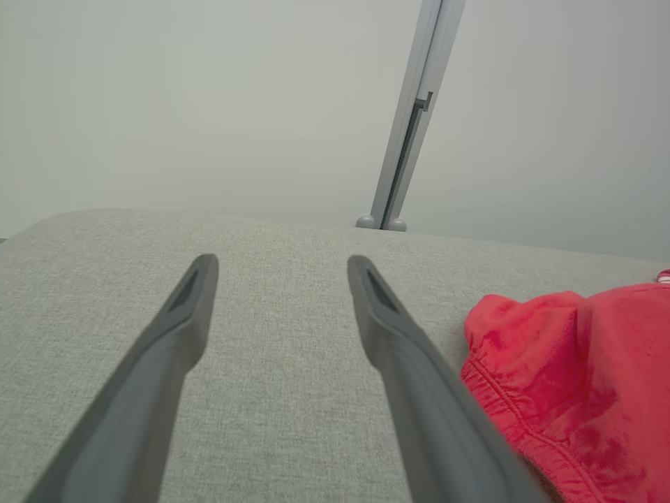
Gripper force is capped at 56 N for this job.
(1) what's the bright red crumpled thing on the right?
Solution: It looks like a piece of cloth, probably a garment, with a stitched edge.
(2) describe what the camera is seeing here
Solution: Two grey gripper fingers point out over a light grey textured surface, with a crumpled red item on the right and a pale wall or partition with an upright post behind.
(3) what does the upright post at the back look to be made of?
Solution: Metal, likely aluminium
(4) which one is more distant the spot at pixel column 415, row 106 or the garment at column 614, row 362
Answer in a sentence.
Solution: The spot at pixel column 415, row 106 sits farther back.
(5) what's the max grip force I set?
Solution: 56 N
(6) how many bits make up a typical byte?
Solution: 8 bits
